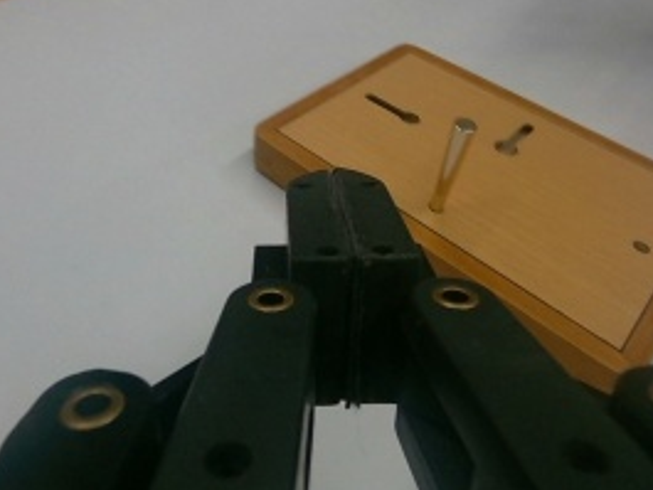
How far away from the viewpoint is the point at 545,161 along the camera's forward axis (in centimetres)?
24.1

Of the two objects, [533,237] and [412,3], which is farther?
[412,3]

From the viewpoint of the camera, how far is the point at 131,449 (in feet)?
0.18

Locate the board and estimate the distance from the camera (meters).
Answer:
(563, 227), 0.215 meters

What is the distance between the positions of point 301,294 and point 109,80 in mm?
256

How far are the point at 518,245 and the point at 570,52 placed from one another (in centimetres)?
21.5

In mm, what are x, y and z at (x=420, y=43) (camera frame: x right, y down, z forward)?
(59, -130, 345)

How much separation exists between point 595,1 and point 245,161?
0.33 metres

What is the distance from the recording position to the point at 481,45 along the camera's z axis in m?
0.35

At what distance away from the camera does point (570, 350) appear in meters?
0.18

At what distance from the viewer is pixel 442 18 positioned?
371 millimetres

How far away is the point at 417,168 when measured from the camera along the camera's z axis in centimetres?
22.9

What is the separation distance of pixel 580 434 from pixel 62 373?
16.3 cm

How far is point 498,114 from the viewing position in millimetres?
262

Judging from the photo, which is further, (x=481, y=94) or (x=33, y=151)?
(x=481, y=94)

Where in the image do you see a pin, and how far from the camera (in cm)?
(452, 163), 20.2 cm

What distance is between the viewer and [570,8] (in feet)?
1.32

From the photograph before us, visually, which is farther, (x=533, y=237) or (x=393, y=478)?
(x=533, y=237)

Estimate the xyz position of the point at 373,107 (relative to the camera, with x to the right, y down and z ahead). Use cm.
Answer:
(2.2, -6.6, 25.5)
